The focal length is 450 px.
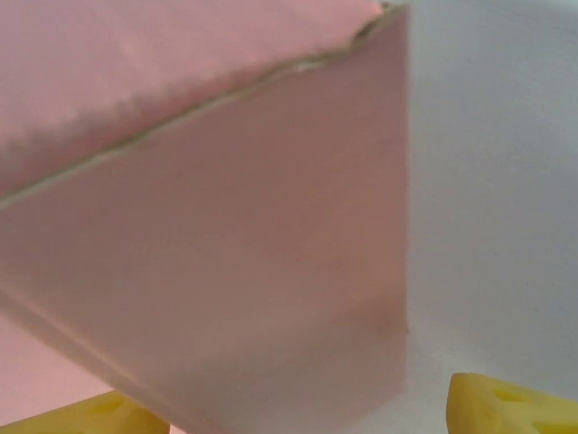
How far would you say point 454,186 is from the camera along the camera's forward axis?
19.3 centimetres

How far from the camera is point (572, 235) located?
0.165 meters

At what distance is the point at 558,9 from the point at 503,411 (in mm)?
199

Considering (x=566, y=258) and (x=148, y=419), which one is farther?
(x=566, y=258)

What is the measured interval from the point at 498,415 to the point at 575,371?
0.344 feet

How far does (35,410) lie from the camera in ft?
0.574

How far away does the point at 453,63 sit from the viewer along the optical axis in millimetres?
215

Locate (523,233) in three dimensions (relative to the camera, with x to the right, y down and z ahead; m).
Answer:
(0.093, 0.007, 0.174)

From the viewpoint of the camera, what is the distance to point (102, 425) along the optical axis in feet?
0.237

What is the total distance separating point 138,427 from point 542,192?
6.59 inches

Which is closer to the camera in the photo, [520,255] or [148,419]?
[148,419]

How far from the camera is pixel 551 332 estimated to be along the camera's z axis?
0.517ft

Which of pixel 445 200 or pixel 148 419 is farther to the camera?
pixel 445 200

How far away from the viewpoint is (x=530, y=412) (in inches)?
2.80

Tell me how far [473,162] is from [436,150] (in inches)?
0.72

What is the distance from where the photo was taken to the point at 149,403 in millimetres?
75

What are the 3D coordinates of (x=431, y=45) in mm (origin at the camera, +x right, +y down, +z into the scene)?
(72, -87, 224)
